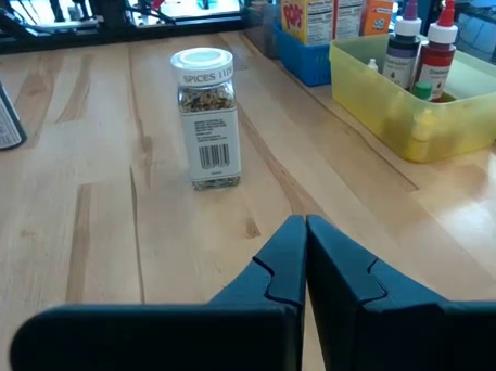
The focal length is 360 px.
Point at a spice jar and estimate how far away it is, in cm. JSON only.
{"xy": [204, 67], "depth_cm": 24.2}
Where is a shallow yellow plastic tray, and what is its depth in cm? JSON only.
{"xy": [430, 131], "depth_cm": 30.9}
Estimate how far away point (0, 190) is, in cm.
30.2
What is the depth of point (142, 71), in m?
0.517
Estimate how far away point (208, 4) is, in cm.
69.4
